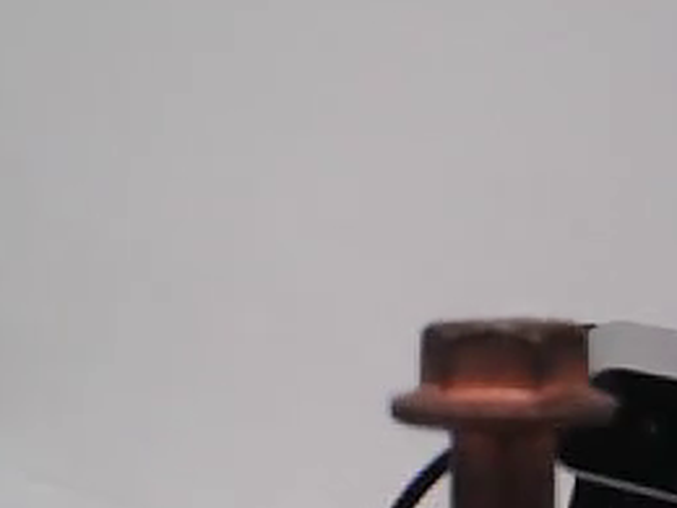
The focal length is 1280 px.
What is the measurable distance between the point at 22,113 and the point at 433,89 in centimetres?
24.1

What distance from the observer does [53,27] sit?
29.84 inches

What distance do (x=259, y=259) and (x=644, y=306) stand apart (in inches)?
8.62

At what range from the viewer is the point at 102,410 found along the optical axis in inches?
30.49

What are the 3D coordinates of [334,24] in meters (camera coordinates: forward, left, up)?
(0.715, 0.002, 0.126)

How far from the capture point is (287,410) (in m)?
0.741

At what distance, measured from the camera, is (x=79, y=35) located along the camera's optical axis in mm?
755

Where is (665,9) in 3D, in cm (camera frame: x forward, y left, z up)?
(66.7, -17.2, 12.9)

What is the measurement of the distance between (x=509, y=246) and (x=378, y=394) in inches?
4.44

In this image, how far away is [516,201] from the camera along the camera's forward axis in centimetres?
69.6

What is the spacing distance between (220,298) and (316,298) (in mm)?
57

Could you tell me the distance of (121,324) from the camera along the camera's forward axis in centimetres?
76.7

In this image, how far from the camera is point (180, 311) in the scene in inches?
29.73

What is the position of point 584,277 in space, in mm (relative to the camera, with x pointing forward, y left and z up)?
(689, -134, -13)

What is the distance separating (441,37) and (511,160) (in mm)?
77

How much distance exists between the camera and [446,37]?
2.293 feet

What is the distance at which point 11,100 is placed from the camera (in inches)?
30.32

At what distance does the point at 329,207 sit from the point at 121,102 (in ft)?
0.439
